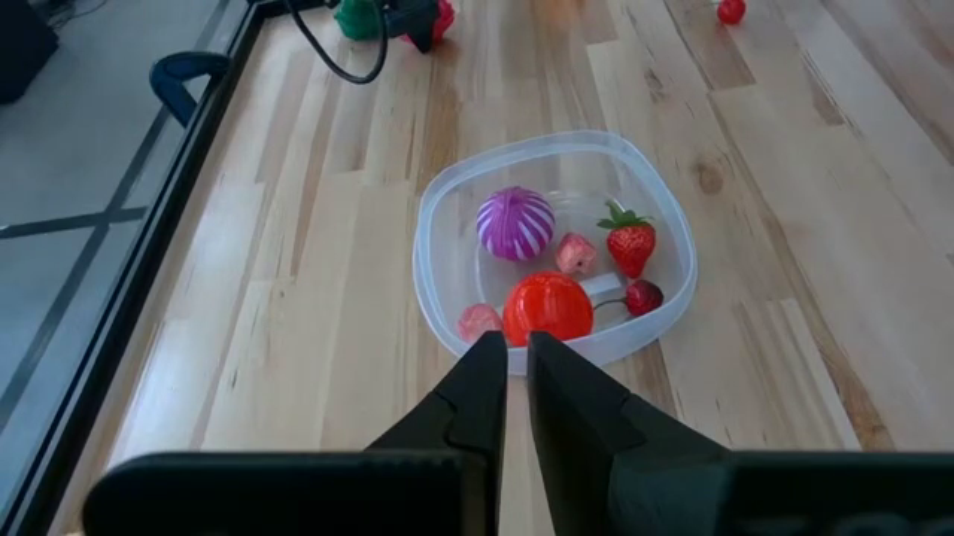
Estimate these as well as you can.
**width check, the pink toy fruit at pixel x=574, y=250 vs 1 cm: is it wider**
yes

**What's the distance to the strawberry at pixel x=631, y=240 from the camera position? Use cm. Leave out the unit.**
32.0

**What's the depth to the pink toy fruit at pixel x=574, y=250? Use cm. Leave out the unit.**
33.0

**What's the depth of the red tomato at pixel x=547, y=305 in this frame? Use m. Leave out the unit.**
0.291

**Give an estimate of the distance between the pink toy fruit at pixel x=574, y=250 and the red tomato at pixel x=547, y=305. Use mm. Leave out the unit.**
57

